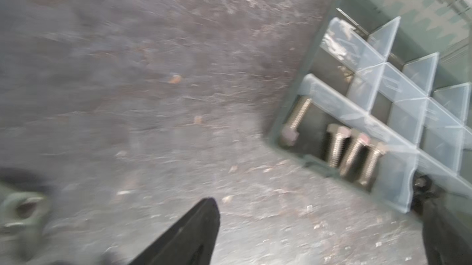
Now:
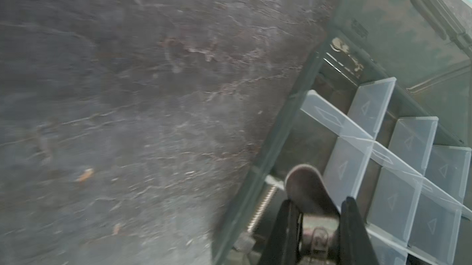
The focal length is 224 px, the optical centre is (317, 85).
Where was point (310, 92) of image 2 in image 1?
[331, 22]
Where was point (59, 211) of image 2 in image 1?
[160, 101]
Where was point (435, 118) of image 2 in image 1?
[436, 54]
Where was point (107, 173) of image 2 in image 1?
[188, 79]
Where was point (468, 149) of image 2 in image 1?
[467, 84]
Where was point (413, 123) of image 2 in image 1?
[417, 64]
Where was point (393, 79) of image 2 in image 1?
[397, 19]
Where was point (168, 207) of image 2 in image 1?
[230, 110]
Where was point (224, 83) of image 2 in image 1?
[264, 24]
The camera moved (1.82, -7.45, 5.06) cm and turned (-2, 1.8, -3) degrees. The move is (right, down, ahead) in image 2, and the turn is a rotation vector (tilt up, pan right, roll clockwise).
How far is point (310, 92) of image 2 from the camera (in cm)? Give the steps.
Same point in image 1: (331, 22)
Lens distortion: small
Corrected for the turn = (331, 22) rotated by (2, -1.8, 3) degrees = (328, 14)
Disparity in y = 14 - 92 = -78 px
Pixels from centre = 14 - 85 = -71 px
Depth = (focal length · move down - pixels from centre · move ahead) / disparity = (224 · (-7.45) - (-71) · 5.06) / (-78) = (-1668.8 - (-359.26)) / (-78) = -1309.54 / (-78) = 16.8 cm
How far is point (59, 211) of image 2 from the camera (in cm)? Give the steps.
Same point in image 1: (160, 101)
Lens distortion: small, but non-square pixels can throw off triangulation
Estimated depth ≈ 13.9 cm
